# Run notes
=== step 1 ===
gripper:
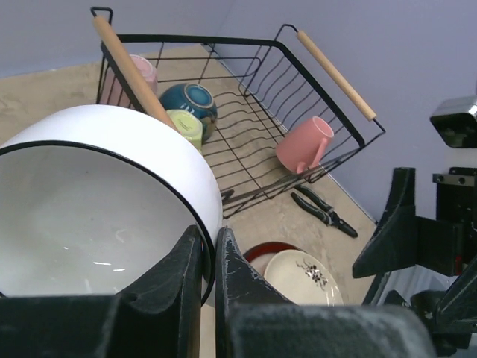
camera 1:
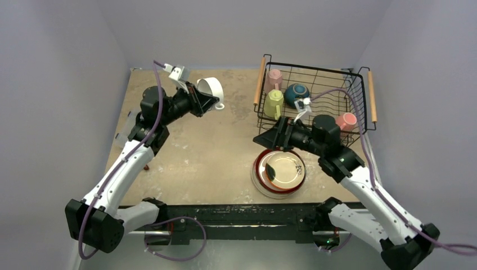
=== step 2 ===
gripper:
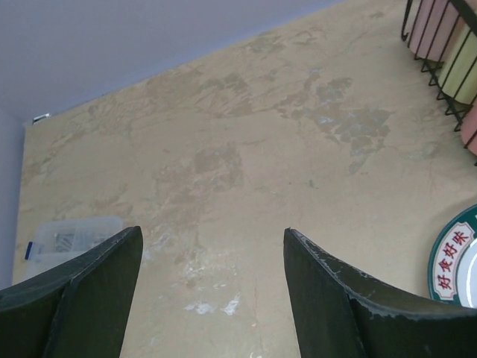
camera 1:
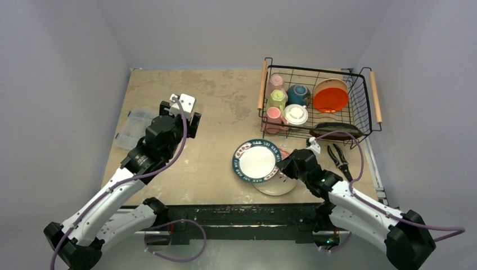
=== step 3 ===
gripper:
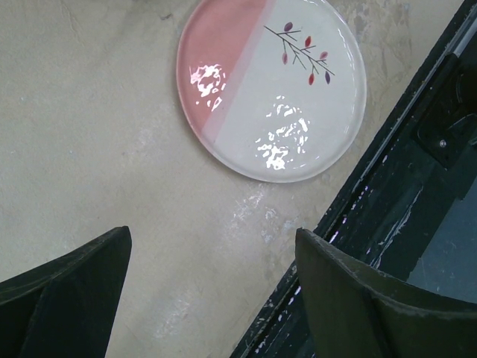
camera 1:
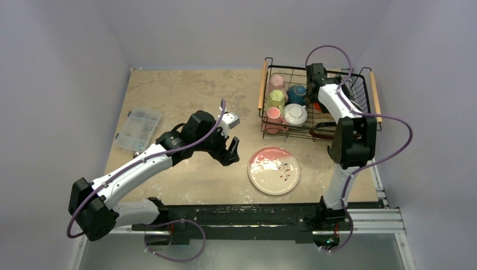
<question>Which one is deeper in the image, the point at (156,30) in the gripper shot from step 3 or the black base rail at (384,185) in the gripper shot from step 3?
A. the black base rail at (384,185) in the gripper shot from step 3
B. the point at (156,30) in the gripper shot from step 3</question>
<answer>A</answer>
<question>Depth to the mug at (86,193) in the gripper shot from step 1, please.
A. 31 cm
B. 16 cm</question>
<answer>B</answer>
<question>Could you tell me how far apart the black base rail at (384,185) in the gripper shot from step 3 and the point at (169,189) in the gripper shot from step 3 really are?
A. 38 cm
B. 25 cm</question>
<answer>B</answer>
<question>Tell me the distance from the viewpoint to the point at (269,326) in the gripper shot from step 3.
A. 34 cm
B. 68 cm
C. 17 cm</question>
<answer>A</answer>
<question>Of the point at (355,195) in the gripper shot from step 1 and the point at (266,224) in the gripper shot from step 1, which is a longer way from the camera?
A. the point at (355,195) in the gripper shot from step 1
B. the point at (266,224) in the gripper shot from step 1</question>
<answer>A</answer>
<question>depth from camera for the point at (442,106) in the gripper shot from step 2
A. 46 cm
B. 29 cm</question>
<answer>A</answer>
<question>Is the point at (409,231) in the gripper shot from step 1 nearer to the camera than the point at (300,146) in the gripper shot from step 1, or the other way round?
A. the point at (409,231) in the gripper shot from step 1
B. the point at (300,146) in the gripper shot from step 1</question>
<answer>A</answer>
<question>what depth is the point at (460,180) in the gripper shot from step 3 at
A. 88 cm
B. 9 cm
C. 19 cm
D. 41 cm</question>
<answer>D</answer>
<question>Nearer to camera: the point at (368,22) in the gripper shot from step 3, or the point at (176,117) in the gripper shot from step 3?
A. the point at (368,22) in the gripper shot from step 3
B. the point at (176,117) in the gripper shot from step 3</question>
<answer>B</answer>
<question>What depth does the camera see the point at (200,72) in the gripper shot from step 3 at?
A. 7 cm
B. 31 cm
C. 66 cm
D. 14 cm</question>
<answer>B</answer>
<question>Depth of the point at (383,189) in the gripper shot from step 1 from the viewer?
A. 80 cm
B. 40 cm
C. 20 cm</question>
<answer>A</answer>
